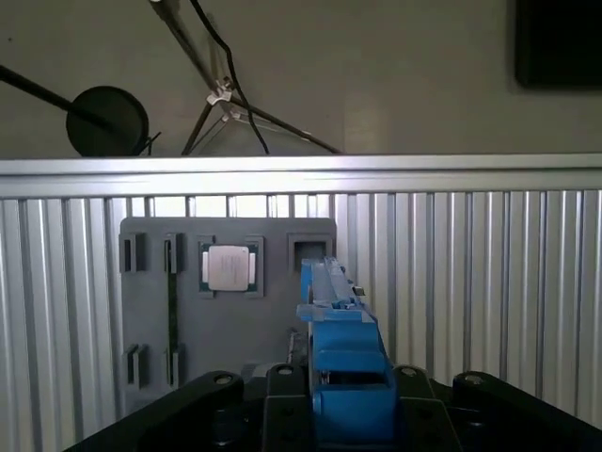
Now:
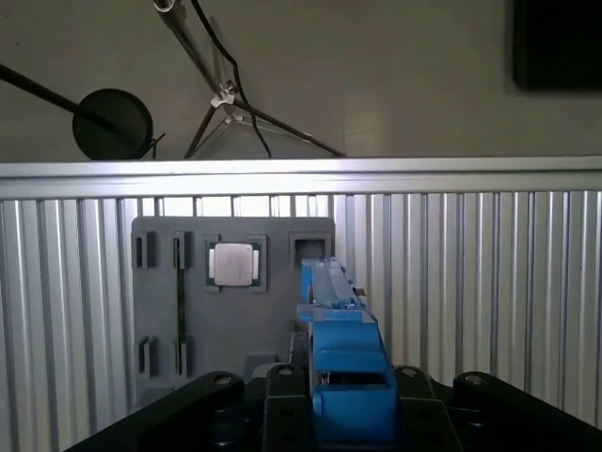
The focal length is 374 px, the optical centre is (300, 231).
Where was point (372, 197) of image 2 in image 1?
[376, 196]
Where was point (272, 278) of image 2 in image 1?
[269, 282]
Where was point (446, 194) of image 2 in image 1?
[453, 193]
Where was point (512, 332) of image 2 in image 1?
[522, 338]
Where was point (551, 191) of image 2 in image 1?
[564, 190]
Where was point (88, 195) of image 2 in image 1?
[74, 194]
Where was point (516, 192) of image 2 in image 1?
[527, 191]
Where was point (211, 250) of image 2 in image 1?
[204, 253]
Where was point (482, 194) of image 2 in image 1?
[491, 193]
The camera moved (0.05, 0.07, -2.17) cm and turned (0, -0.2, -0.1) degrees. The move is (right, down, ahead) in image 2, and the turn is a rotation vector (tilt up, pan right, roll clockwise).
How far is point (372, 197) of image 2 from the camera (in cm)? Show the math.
Match in image 1: (376, 196)
Lens distortion: small
Corrected for the turn = (376, 196) rotated by (0, 0.2, 0.1) degrees = (377, 196)
Shift in x = 377 − 372 = 5 px, too small to triangulate
Depth by eye ≈ 39.6 cm
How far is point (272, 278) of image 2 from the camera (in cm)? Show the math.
Match in image 1: (269, 282)
Lens distortion: small
Corrected for the turn = (269, 282) rotated by (0, 0.2, 0.1) degrees = (270, 282)
Shift in y = 282 − 278 = 4 px, too small to triangulate
Depth by eye ≈ 37.8 cm
